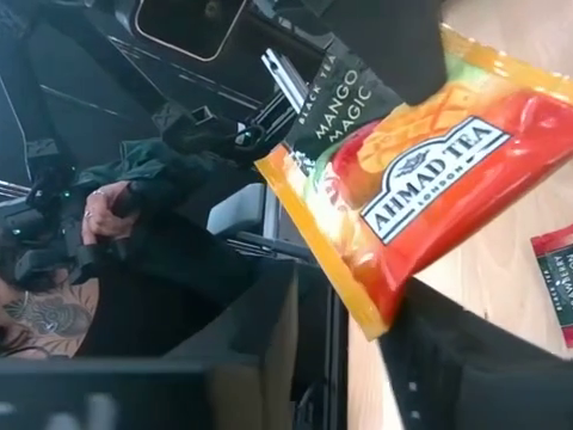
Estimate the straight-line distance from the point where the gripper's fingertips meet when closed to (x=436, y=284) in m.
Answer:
0.21

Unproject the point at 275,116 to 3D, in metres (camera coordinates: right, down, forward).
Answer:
(-0.017, -0.152, 0.601)

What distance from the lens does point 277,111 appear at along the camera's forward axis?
0.60 m

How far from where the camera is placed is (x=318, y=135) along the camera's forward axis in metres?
0.12

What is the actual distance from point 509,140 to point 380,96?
0.04 meters

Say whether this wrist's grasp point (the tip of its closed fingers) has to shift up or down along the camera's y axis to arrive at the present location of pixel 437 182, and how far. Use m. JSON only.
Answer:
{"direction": "up", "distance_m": 0.026}

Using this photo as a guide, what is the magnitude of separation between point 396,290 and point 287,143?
2.50 inches

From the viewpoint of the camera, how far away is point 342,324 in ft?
1.21

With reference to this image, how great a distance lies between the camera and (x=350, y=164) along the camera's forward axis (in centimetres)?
10.8

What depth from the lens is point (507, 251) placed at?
244mm

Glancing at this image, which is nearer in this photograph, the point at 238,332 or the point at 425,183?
the point at 238,332

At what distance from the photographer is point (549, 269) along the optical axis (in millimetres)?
218

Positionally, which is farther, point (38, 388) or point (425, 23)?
point (425, 23)

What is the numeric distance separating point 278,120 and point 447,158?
521 millimetres

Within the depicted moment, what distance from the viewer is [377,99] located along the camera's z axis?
106 millimetres

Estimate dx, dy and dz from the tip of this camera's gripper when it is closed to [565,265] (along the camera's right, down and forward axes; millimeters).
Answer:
(141, 10, 102)

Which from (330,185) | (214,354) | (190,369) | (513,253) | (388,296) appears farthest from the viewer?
(513,253)

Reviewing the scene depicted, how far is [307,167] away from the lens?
0.12 metres

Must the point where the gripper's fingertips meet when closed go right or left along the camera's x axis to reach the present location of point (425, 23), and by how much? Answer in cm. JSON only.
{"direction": "right", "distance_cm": 1.9}

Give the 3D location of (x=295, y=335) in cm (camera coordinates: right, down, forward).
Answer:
(0.2, 3.1, 10.0)

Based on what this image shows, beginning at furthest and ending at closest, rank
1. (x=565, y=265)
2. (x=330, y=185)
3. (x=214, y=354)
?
(x=565, y=265)
(x=330, y=185)
(x=214, y=354)

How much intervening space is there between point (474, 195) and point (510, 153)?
1.2 cm

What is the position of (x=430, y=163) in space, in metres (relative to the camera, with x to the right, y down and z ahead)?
(0.034, -0.012, 0.092)

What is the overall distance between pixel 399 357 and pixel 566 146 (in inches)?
2.20

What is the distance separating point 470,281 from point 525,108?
0.21 metres

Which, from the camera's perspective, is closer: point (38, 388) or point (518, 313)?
point (38, 388)

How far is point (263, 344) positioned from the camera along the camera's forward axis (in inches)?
2.42
